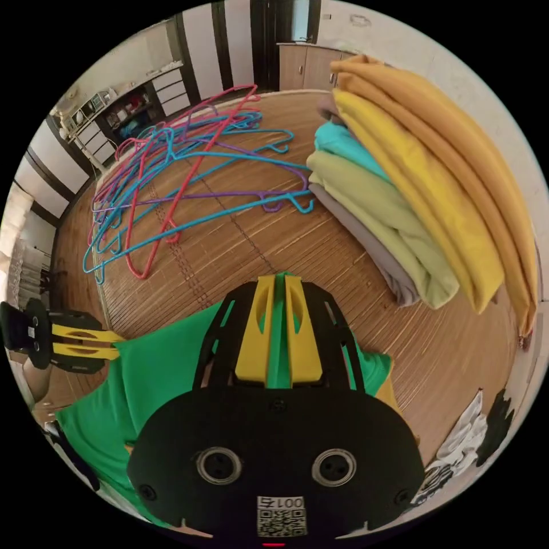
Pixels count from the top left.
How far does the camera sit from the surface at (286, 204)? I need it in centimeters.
~21.2 cm
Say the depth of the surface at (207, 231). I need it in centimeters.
~19.9 cm
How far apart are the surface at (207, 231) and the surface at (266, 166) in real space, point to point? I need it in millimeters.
~145 mm
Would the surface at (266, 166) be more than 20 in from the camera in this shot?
No
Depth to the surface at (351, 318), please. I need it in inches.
~7.0 in
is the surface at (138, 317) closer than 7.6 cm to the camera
No
